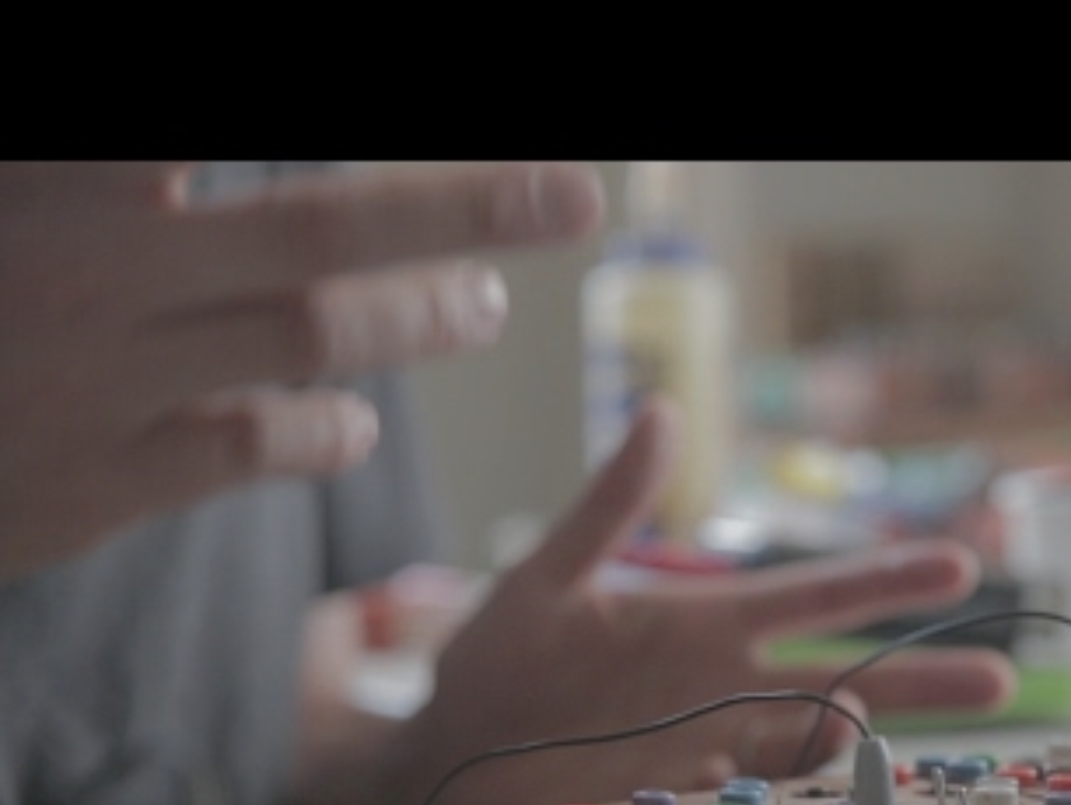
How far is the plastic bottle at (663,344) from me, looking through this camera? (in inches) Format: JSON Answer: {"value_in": 68.5}
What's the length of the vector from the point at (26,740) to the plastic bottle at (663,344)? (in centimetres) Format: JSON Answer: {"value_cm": 58.0}
